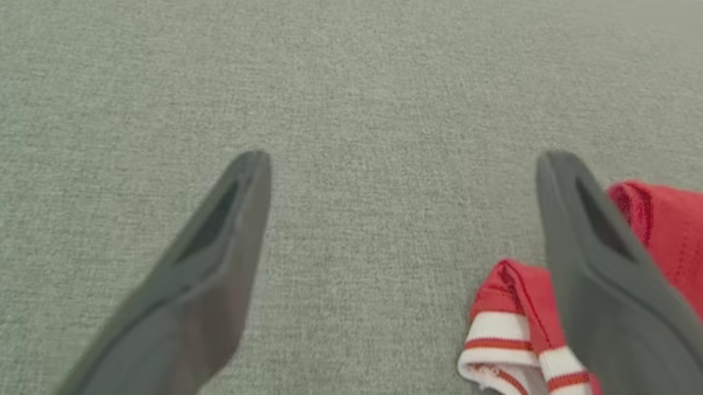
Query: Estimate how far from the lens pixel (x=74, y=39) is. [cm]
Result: 29.0 centimeters
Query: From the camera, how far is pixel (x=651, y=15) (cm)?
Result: 42.7 centimeters
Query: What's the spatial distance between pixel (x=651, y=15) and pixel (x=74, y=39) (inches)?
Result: 13.9 inches
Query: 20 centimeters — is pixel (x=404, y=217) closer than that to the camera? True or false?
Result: False
